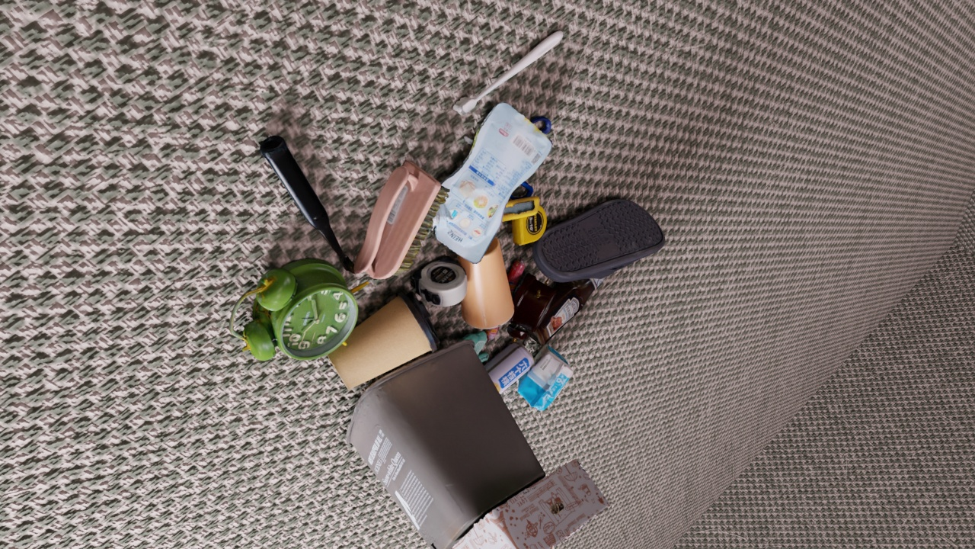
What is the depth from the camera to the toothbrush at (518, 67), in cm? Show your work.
Opposite edges: (456, 112), (564, 33)
Actual span across the line of sight ~ 16.3 cm
Span in pixels = sqrt((564 - 456)**2 + (112 - 33)**2) = 134 px
Focal length ~ 700 px
Depth = focal length * actual span / span in pixels = 700 * 16.3 / 134 = 85.1 cm
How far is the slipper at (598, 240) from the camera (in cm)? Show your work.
Opposite edges: (540, 271), (653, 217)
Actual span across the line of sight ~ 19.9 cm
Span in pixels = sqrt((653 - 540)**2 + (271 - 217)**2) = 125 px
Depth = focal length * actual span / span in pixels = 700 * 19.9 / 125 = 111.4 cm
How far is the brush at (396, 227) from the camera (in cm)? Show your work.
Opposite edges: (419, 167), (378, 279)
Actual span across the line of sight ~ 14.2 cm
Span in pixels = sqrt((419 - 378)**2 + (279 - 167)**2) = 119 px
Depth = focal length * actual span / span in pixels = 700 * 14.2 / 119 = 83.5 cm
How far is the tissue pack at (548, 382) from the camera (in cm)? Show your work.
Opposite edges: (562, 356), (528, 403)
Actual span across the line of sight ~ 10.1 cm
Span in pixels = sqrt((562 - 528)**2 + (403 - 356)**2) = 58 px
Depth = focal length * actual span / span in pixels = 700 * 10.1 / 58 = 121.9 cm
